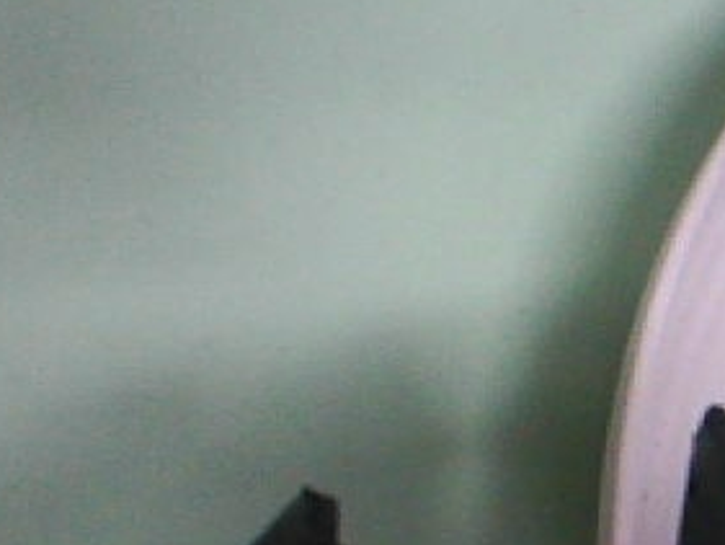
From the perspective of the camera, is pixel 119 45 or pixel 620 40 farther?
pixel 620 40

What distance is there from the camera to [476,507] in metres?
0.182

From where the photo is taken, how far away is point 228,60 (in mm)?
183

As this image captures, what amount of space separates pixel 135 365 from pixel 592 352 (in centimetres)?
6.8

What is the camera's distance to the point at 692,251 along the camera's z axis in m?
0.166

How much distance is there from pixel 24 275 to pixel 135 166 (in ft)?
0.066

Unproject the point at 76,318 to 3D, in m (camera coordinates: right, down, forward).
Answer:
(-0.036, 0.006, 0.171)

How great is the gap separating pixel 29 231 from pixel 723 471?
0.096 m

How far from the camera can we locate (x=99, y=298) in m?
0.172

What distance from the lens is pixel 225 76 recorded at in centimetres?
18.2

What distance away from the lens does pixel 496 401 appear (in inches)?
7.32

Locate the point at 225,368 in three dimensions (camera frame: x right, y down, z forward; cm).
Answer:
(-1.8, 1.3, 17.5)

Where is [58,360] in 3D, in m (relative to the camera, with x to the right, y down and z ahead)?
(-0.038, 0.011, 0.169)

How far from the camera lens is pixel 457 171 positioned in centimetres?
19.0

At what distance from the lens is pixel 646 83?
204 millimetres

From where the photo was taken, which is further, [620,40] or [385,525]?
[620,40]

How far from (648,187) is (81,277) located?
8.8 cm

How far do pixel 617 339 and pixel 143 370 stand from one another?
0.072 m

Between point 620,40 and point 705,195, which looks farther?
point 620,40

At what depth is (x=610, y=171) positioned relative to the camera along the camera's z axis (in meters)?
0.199
